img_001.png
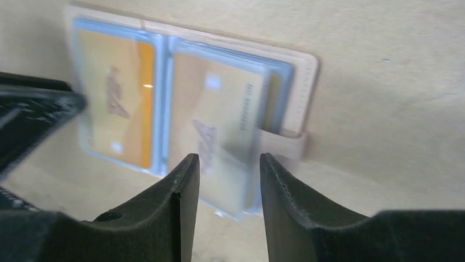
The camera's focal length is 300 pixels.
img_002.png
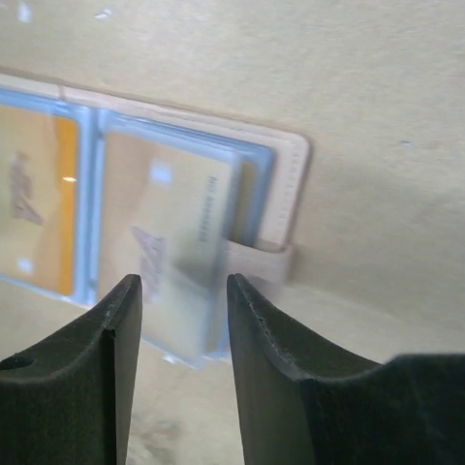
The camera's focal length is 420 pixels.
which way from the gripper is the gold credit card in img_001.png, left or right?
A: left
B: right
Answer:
A
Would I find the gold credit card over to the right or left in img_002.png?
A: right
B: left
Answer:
B
